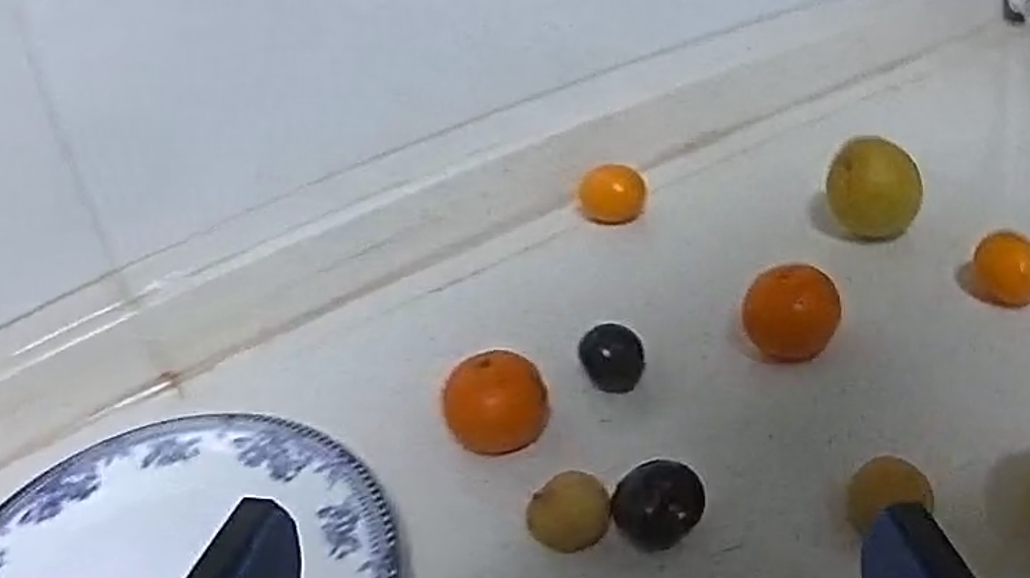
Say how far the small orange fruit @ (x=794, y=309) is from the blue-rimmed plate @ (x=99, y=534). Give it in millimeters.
approx. 299 mm

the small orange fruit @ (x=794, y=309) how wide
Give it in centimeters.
approx. 4.0 cm

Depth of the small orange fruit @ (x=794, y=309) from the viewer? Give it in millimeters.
approx. 325 mm

